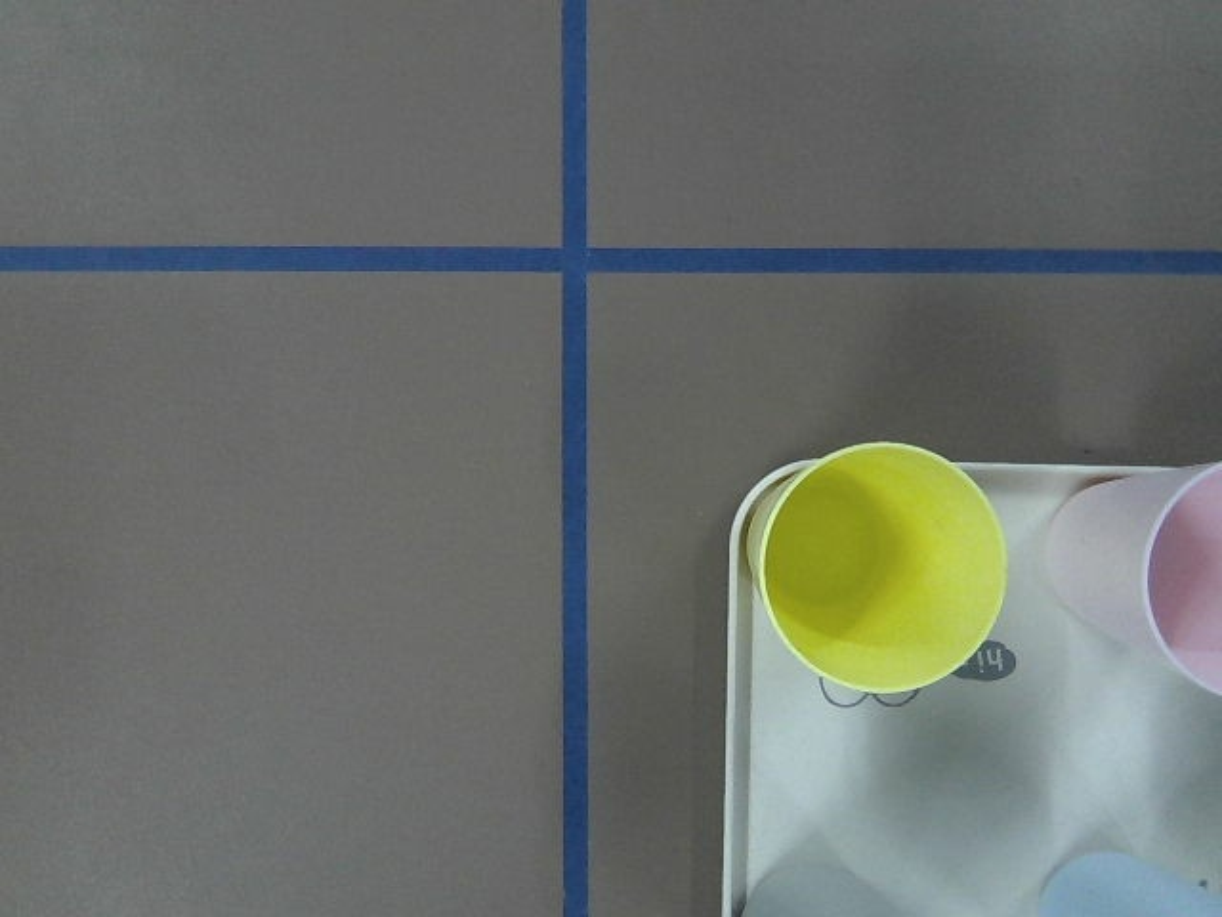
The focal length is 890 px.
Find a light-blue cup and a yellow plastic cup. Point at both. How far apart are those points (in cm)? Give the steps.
Light-blue cup: at (1096, 883), depth ≈ 34.6 cm
Yellow plastic cup: at (875, 549), depth ≈ 35.1 cm
Gap in the image plane ≈ 15.7 cm
Depth gap = 35.1 - 34.6 = 0.5 cm
Distance = √(gap in the image plane² + depth gap²) = √(15.7² + 0.5²) = 15.7 cm
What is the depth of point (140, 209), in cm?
35.4
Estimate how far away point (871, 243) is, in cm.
35.9
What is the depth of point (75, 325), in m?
0.352
